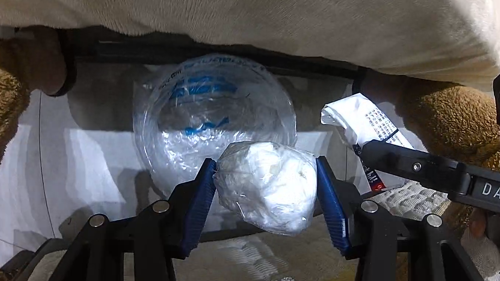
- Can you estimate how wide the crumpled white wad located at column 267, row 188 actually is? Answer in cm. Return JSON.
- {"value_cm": 4.7}
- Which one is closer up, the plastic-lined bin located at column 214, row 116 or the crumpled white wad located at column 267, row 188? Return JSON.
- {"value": "crumpled white wad"}
